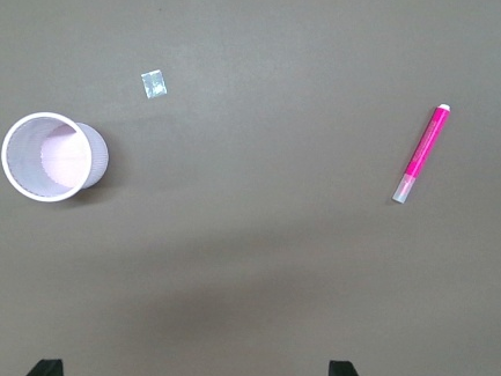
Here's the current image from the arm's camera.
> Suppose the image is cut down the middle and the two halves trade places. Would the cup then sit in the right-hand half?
Yes.
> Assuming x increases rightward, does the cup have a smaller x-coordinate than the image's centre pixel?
Yes.
